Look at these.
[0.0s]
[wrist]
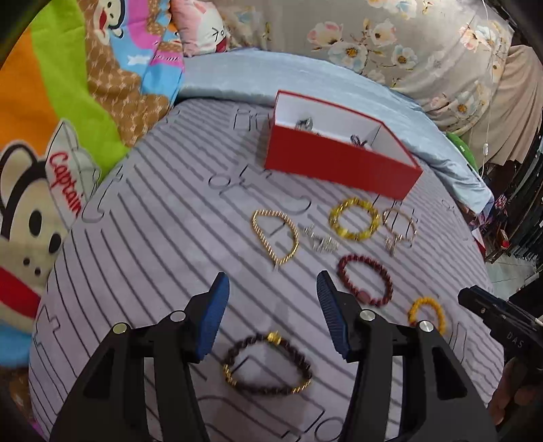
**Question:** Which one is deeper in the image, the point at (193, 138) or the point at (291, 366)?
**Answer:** The point at (193, 138)

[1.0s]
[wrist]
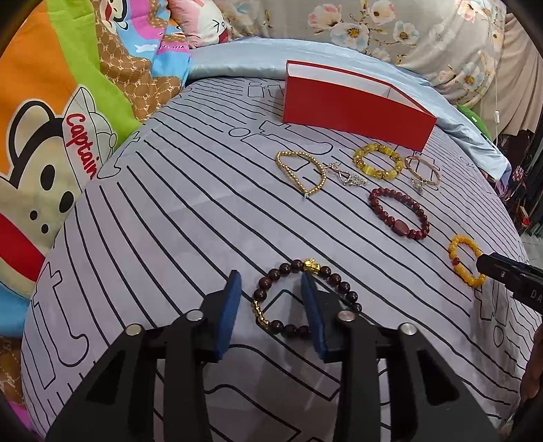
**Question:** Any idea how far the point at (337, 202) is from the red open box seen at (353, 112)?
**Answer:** 14.6 centimeters

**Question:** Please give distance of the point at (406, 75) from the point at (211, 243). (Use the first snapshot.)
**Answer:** 138.3 centimeters

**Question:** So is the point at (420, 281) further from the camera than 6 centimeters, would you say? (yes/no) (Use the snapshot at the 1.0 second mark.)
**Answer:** Yes

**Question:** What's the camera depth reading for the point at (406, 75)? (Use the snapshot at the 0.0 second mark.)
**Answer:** 81.5 centimeters

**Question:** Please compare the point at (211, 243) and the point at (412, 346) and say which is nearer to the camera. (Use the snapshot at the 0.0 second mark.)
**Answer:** The point at (412, 346)

